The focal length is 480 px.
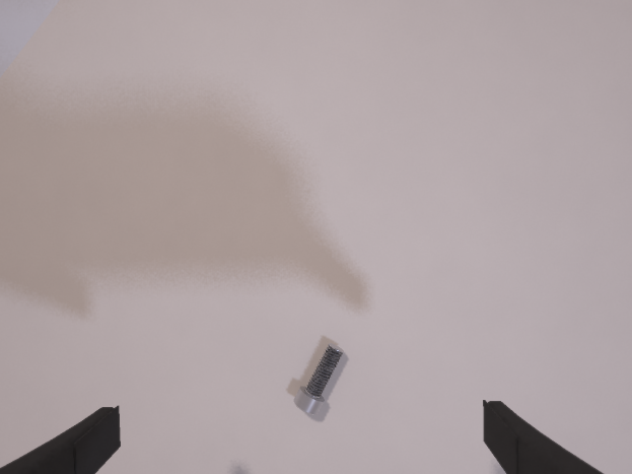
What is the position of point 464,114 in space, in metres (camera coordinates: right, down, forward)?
(0.068, -0.056, 0.220)

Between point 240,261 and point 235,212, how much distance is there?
0.022 metres

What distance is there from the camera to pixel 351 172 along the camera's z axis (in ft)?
0.726

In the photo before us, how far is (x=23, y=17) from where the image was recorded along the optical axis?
225 millimetres

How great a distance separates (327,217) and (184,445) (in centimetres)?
12.4

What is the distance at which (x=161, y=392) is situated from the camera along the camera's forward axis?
224mm

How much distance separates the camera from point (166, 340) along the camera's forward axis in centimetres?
22.3

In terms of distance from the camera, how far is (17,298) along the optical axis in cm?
22.5

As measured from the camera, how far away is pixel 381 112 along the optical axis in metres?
0.221

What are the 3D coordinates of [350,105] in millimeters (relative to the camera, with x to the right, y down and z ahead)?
(16, -60, 221)

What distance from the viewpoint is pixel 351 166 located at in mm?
221

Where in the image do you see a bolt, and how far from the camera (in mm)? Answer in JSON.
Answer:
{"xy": [318, 382], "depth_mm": 213}

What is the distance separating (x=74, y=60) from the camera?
0.734 ft

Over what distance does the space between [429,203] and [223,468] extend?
0.506 ft

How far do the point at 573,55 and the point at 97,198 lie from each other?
0.227 m
